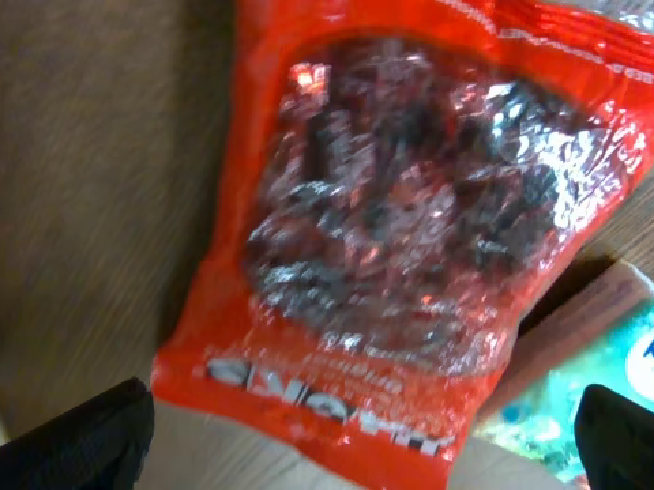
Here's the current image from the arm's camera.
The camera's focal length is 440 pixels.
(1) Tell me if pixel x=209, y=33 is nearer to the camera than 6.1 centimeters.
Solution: Nope
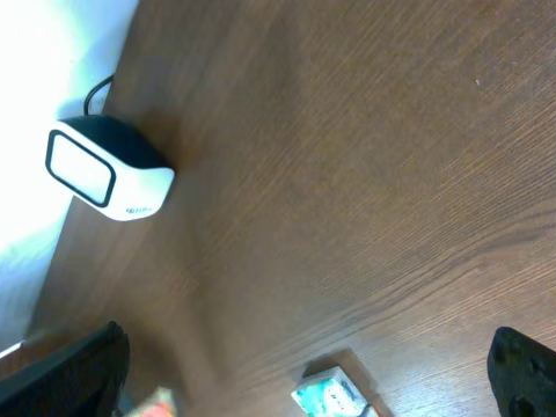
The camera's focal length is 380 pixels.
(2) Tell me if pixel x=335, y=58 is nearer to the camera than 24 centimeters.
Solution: Nope
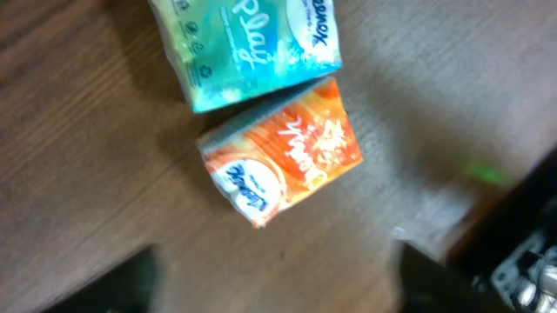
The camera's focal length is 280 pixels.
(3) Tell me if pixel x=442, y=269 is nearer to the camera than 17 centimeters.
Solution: Yep
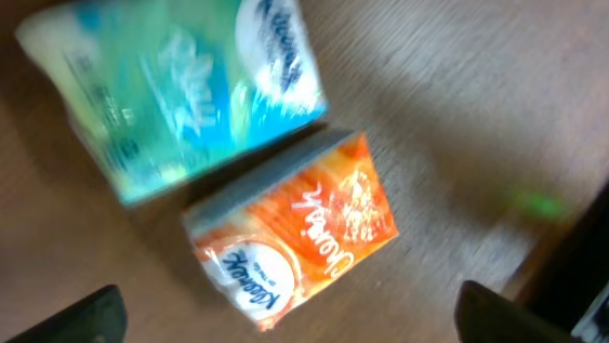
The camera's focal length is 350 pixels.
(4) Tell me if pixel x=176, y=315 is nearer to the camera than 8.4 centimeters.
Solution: Nope
